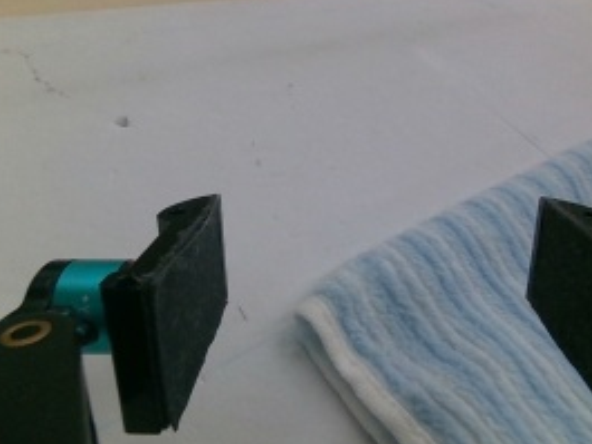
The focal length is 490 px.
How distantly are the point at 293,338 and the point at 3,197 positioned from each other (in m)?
0.109

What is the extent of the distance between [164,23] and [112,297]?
0.763ft

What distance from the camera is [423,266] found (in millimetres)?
177

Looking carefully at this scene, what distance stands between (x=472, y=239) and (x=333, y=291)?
2.49 inches

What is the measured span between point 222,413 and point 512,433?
88 millimetres

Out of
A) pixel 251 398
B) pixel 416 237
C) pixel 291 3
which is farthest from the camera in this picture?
pixel 291 3

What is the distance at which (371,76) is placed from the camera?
0.881ft

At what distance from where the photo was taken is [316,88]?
25.1 centimetres

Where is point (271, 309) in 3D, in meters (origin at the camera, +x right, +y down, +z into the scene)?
(-0.008, 0.028, 0.161)

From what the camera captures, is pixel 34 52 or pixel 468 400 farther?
pixel 34 52

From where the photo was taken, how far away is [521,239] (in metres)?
0.195

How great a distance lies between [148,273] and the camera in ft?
0.229

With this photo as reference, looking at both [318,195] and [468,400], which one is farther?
[318,195]

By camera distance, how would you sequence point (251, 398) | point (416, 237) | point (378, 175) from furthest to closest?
1. point (378, 175)
2. point (416, 237)
3. point (251, 398)

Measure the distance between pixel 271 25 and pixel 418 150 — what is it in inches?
4.84

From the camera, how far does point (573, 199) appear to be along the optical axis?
21.6cm

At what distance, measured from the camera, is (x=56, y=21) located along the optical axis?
24.6cm

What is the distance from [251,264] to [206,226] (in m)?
0.083

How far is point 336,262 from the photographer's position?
178mm

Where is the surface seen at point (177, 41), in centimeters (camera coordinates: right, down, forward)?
(-6.1, -9.5, 25.5)

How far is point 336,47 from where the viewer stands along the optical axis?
28.2cm

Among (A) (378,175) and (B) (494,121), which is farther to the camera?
(B) (494,121)

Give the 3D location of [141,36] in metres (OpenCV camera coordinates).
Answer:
(-0.078, -0.095, 0.251)
